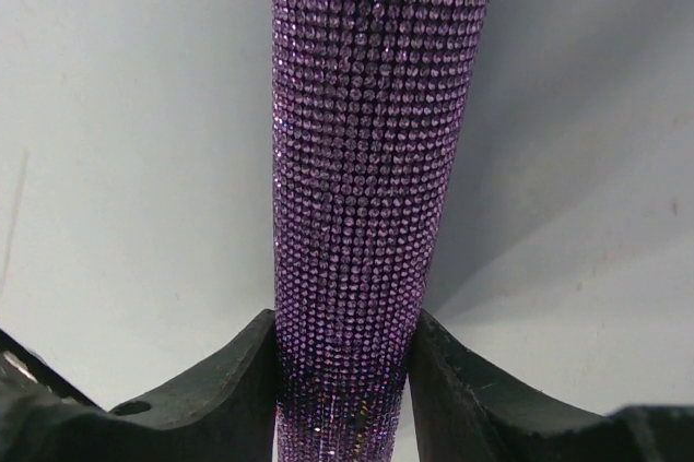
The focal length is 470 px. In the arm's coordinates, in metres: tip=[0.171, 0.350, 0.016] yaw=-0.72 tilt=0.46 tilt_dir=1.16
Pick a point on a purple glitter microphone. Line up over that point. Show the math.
Purple glitter microphone: at (371, 186)
Where the gripper would land: (345, 318)
Offset right in the picture ≈ 0.011 m
Offset up in the picture ≈ 0.055 m
Picture right, in the arm's axes = (cos(yaw), sin(yaw)) = (cos(-0.72), sin(-0.72)) = (0.752, -0.659)
Picture up, in the arm's axes = (-sin(yaw), cos(yaw)) = (0.659, 0.752)
Move = offset right × picture right + offset up × picture up = 0.011 × (0.752, -0.659) + 0.055 × (0.659, 0.752) = (0.045, 0.034) m
Goal = tip + move = (0.171, 0.350) + (0.045, 0.034) = (0.216, 0.384) m
Distance to move = √(0.045² + 0.034²) = 0.056 m
Lined up before the move (within 0.02 m)? 0.056 ≥ 0.02, so no
